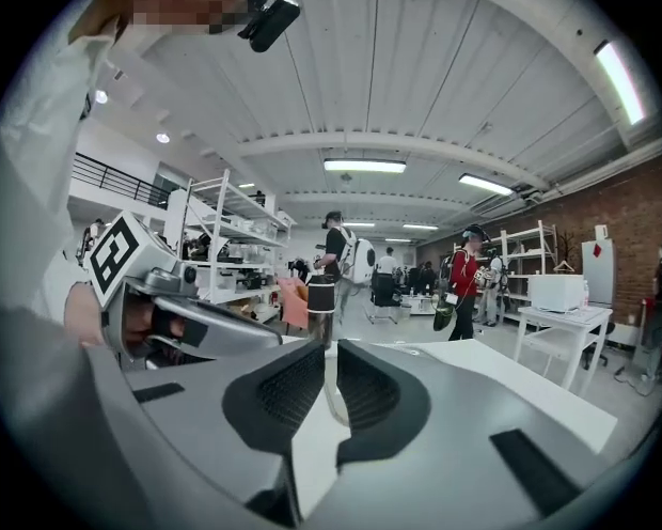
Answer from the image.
Taking depth into account, what's the distance between the spot at (463, 290) and the spot at (341, 187)?
[A] 107 centimetres
[B] 327 centimetres
[C] 155 centimetres
[D] 225 centimetres

B

Need the camera-distance difference: the spot at (391, 221) minus the spot at (216, 237).
[A] 2080 centimetres
[B] 1153 centimetres
[C] 640 centimetres
[D] 355 centimetres

D

Which sits further from the lens, the spot at (259, 264) or the spot at (284, 182)?
[A] the spot at (259, 264)
[B] the spot at (284, 182)

B

What's the camera's distance to the spot at (463, 290)?
[A] 67 centimetres
[B] 139 centimetres
[C] 287 centimetres

B

Depth reading at the spot at (251, 310)?
[A] 118 centimetres
[B] 217 centimetres
[C] 400 centimetres
[D] 736 centimetres

B

What's the camera depth reading for the spot at (341, 187)?
[A] 743 centimetres
[B] 361 centimetres

B

